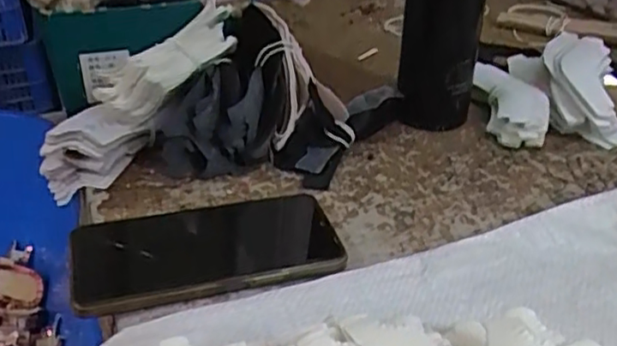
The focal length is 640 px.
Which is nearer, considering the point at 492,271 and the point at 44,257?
the point at 492,271

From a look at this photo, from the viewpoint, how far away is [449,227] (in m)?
0.447

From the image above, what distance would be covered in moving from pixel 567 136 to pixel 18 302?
53.9 centimetres

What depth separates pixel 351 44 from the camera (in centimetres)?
77.7

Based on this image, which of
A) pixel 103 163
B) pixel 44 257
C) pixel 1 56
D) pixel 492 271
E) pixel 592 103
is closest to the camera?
pixel 492 271

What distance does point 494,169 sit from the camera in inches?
20.18

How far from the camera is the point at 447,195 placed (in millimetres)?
481

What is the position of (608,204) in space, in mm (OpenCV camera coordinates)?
(208, 22, 446)

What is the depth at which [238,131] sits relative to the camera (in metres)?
0.485

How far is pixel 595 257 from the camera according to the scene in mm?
417

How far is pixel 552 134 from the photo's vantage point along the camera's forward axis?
0.553 m

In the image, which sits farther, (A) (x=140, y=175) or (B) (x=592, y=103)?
(B) (x=592, y=103)

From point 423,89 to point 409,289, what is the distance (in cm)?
22.7

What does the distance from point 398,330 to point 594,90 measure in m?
0.373

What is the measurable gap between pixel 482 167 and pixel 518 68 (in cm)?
19.3

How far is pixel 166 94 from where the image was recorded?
50.5cm

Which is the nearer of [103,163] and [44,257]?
[103,163]

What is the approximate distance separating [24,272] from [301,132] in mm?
332

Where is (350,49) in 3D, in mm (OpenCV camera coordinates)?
(50, -146, 762)

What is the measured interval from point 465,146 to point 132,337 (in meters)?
0.323

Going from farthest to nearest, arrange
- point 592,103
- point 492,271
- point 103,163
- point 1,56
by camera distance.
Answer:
point 1,56, point 592,103, point 103,163, point 492,271

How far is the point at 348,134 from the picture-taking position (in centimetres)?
53.5

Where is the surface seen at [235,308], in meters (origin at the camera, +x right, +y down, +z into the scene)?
(-0.041, 0.076, 0.362)
